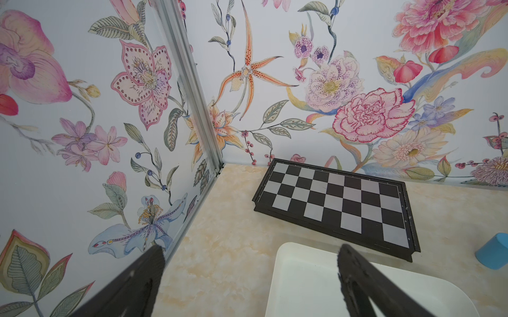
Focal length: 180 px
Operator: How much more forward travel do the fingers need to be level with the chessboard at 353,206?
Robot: 22.7 cm
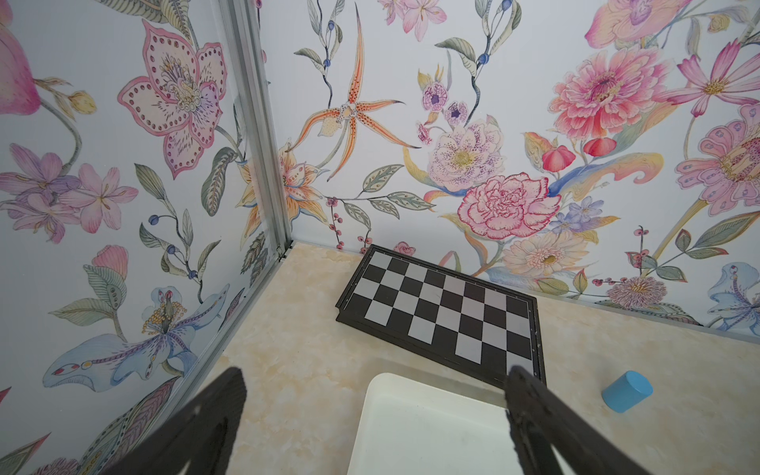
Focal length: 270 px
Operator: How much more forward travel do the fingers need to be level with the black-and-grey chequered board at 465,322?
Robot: 25.5 cm
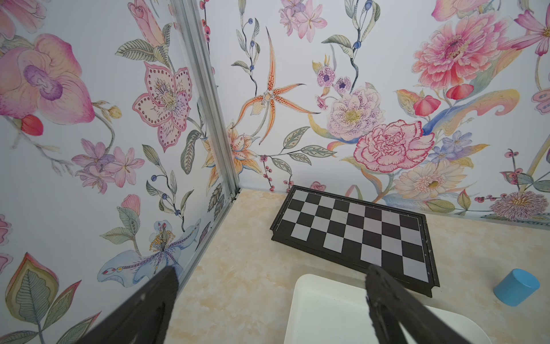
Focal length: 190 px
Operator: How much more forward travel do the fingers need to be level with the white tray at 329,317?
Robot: 12.3 cm
